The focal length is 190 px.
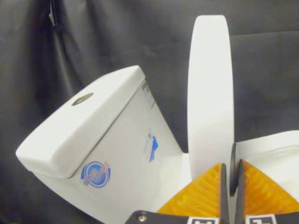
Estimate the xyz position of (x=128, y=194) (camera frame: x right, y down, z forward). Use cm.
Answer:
(-5.0, 15.6, 30.2)

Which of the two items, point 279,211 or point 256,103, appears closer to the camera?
point 279,211

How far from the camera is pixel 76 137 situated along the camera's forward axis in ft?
0.810

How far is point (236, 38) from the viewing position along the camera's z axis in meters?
0.590

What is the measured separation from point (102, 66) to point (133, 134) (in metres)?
0.441

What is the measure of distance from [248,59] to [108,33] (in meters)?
0.557

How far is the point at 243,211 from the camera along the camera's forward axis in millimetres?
77

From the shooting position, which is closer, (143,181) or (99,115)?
(99,115)

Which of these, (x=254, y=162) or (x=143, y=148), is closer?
(x=143, y=148)

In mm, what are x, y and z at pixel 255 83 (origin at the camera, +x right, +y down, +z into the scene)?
(407, -127, 659)

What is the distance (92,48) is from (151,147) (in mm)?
464

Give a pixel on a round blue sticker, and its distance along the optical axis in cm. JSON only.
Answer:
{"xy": [95, 174], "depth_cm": 26.1}

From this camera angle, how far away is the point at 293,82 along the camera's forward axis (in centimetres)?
60.6

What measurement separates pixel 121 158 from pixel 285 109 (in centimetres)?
73.1

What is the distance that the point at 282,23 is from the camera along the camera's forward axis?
503 millimetres

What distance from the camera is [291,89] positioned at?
2.053ft

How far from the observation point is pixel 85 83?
2.243 ft

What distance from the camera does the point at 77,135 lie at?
0.251 m
